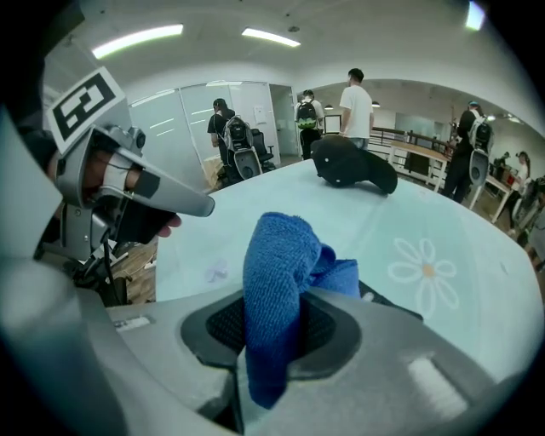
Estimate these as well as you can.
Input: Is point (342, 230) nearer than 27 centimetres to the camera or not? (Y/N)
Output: Y
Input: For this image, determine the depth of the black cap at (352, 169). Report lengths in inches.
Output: 10.5 inches
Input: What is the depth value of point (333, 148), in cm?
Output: 27.0 centimetres
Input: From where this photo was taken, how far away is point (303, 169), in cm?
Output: 53.2 centimetres
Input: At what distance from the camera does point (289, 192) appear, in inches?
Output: 14.1 inches
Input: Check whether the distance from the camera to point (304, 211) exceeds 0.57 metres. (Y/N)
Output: N
